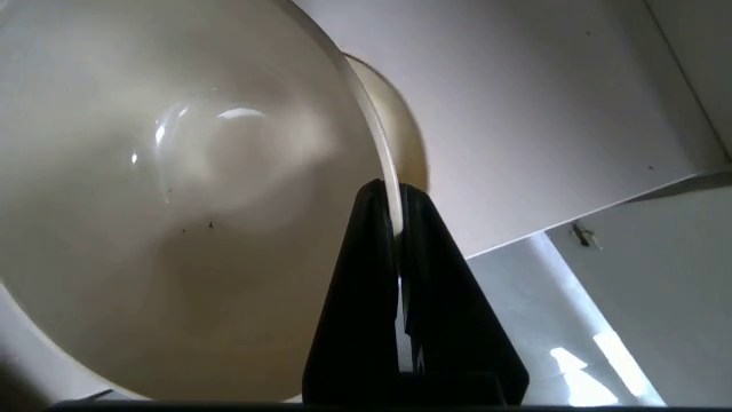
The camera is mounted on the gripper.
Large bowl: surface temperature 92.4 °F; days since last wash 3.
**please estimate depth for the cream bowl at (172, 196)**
19.7 cm.

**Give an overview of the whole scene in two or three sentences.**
A black two-fingered gripper holds the rim of a large, glossy cream bowl that fills the left side of the view. Part of another rounded cream item shows behind it, on a white surface. At the lower right, bright light reflects off a shiny grey floor.

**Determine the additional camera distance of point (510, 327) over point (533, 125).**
37.9 cm.

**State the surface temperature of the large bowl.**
The large bowl's surface temperature is 92.4 °F.

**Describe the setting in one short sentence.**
It looks like the inside of a white cabinet or shelf unit, with a shiny grey floor visible below.

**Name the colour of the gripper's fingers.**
Black

